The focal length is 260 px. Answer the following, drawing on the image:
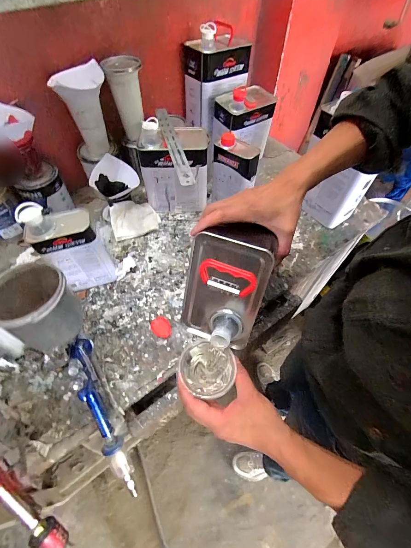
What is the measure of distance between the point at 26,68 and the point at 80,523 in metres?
1.410

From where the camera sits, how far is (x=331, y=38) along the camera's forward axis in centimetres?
84.0

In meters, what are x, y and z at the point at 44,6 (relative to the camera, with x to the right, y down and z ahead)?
(-0.313, -0.521, 0.512)

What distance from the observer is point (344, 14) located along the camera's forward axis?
789mm

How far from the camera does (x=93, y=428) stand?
0.473m

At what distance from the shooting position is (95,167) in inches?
26.12

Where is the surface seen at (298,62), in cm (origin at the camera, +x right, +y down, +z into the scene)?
(30.1, -68.7, 85.0)

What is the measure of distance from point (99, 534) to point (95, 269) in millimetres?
1041

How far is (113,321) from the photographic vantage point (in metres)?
0.561

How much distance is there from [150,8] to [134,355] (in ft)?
2.687

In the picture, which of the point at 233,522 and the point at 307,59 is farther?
the point at 233,522

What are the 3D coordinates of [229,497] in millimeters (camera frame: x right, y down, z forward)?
(96, 892, 1057)

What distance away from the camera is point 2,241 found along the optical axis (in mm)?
671

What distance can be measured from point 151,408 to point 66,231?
0.384 metres

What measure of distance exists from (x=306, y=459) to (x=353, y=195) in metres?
0.605

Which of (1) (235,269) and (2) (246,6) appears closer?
(1) (235,269)

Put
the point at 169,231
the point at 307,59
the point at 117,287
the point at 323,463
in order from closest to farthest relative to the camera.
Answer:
the point at 323,463
the point at 117,287
the point at 169,231
the point at 307,59

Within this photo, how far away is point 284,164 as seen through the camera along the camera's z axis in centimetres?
91.4

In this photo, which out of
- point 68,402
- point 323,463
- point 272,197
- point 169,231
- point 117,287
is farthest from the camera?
point 169,231

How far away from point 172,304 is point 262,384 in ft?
2.706

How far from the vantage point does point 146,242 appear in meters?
0.687

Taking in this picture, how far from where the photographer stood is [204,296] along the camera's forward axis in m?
0.407

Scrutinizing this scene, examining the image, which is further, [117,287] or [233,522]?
[233,522]
